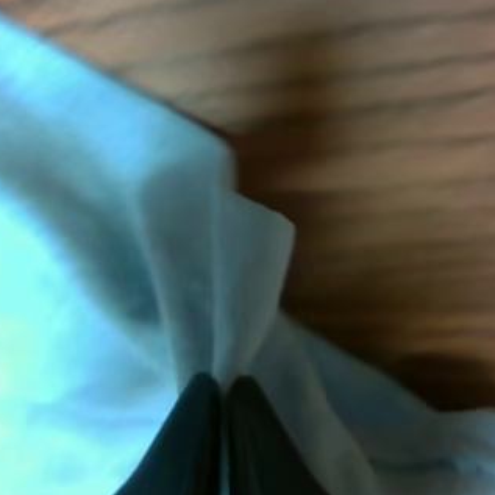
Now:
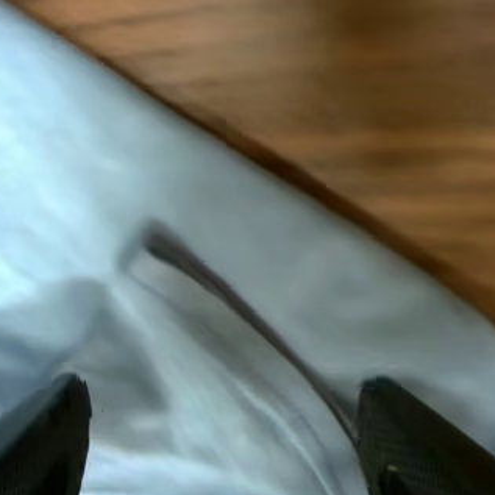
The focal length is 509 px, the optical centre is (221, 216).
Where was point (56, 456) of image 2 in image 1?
on the gripper
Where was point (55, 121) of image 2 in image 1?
out of view
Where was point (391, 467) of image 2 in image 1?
on the gripper
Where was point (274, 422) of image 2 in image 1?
out of view
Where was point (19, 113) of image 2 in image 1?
out of view
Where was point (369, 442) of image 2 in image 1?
on the gripper
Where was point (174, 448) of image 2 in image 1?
out of view
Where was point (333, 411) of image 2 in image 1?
out of view
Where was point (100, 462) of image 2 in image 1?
out of view
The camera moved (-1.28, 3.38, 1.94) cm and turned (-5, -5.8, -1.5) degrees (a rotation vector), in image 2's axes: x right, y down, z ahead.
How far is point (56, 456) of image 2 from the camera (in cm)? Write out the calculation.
Match in image 1: it moves with the camera, so can't triangulate
Depth ≈ 7.9 cm
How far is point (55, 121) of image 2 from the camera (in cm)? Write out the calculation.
Match in image 1: out of view, so can't triangulate
Depth ≈ 13.3 cm
